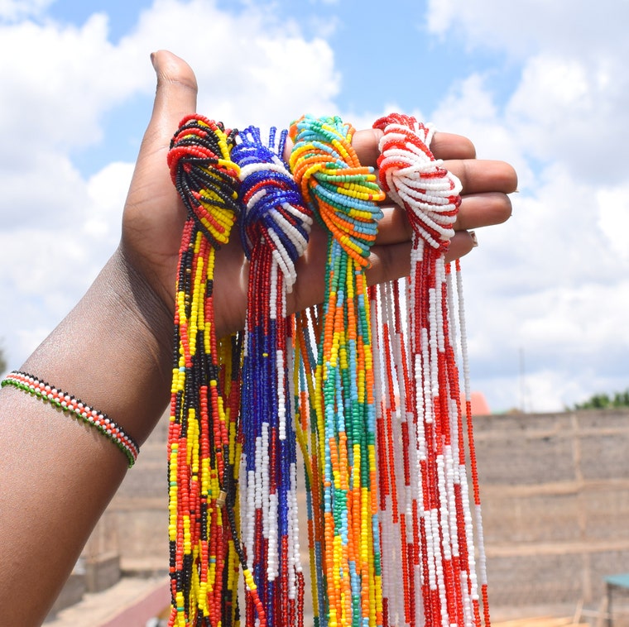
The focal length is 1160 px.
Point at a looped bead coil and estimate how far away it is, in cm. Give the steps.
Pixel: (270, 201)
Endpoints: (250, 126), (291, 290)
Size in pixels = sqrt((291 - 250)^2 + (290 - 126)^2) = 169 px
Actual size ≈ 7.3 cm
Depth = focal length * actual size / size in pixels = 1160 * 7.3 / 169 = 50.1 cm
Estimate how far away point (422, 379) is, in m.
0.519
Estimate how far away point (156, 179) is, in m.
0.521
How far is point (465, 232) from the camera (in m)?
0.526
